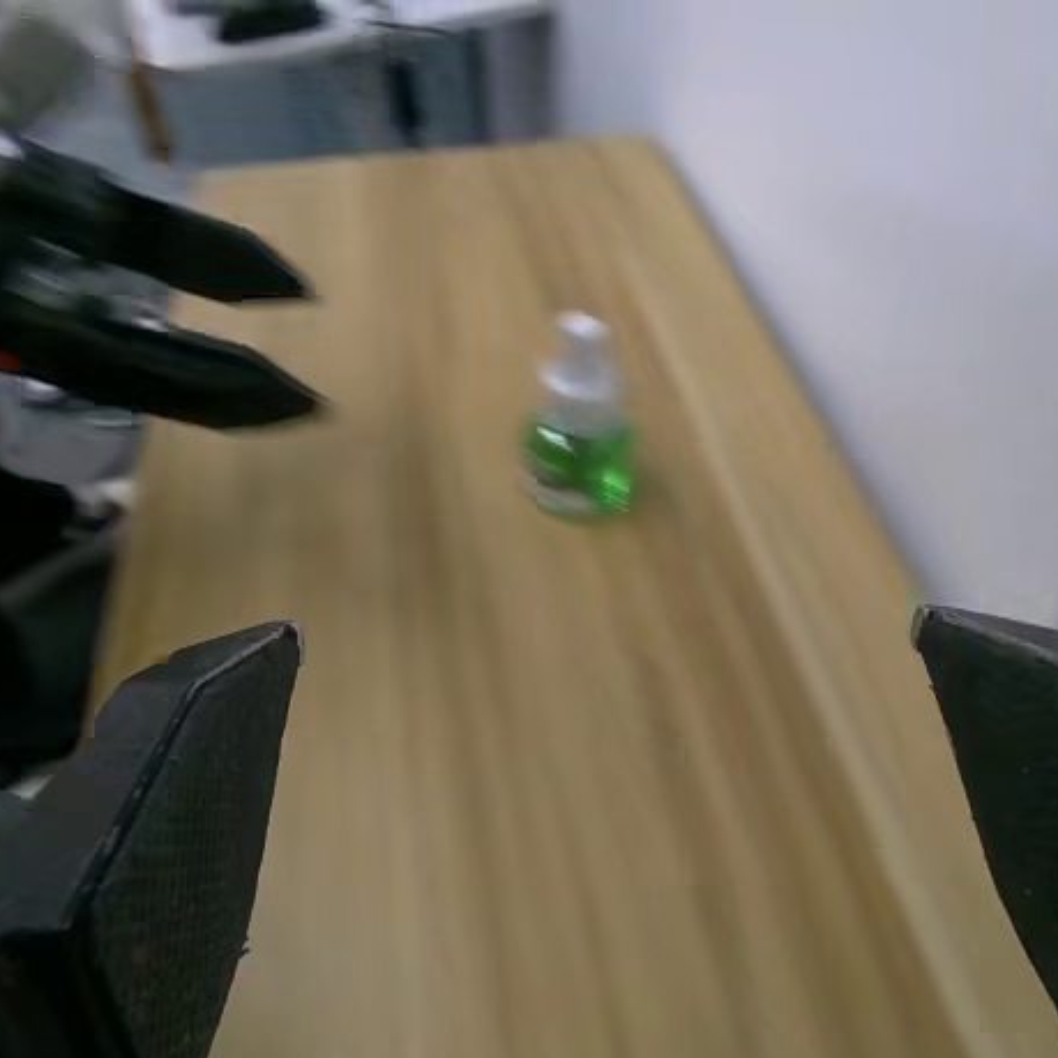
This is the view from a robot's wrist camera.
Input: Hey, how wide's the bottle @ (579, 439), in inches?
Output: roughly 1.3 inches
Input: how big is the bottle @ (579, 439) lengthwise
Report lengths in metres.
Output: roughly 0.074 metres
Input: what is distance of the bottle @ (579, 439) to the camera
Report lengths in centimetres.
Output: roughly 32.9 centimetres
